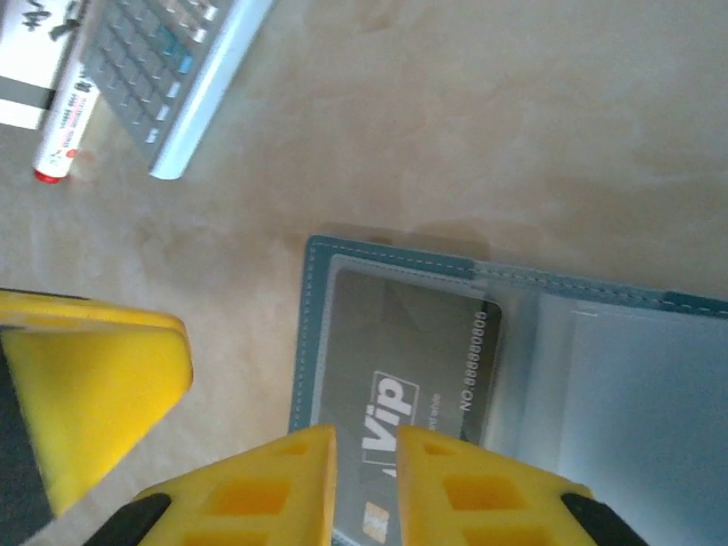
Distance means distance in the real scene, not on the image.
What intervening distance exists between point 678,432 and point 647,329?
2.1 cm

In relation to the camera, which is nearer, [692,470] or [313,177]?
[692,470]

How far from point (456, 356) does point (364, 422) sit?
3.8cm

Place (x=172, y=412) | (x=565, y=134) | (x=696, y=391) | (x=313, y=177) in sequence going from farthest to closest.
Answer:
(x=172, y=412) > (x=313, y=177) > (x=565, y=134) > (x=696, y=391)

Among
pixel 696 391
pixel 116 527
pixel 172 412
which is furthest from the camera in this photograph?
pixel 172 412

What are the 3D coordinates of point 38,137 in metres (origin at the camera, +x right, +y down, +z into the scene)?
(-0.199, -0.083, 0.273)

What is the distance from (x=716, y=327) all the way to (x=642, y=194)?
3.3cm

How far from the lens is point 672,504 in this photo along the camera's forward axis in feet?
0.294

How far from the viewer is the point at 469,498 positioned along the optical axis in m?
0.071

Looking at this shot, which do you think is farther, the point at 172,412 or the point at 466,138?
the point at 172,412

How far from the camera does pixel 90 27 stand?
205 mm

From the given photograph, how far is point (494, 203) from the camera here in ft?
0.398

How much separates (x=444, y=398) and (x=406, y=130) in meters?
0.078

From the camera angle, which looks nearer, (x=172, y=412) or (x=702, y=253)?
(x=702, y=253)

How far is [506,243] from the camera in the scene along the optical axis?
12.0cm

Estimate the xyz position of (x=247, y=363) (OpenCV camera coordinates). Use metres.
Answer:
(-0.046, 0.036, 0.177)

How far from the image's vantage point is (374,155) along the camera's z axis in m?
0.142

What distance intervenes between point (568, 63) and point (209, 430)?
18.6cm

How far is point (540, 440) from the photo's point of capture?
0.105 m

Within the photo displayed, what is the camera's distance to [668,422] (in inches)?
3.55

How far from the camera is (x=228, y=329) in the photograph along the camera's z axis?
0.183 meters

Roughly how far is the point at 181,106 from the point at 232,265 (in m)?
0.063

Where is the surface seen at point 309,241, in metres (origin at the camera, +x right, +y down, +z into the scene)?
(-0.018, -0.010, 0.151)
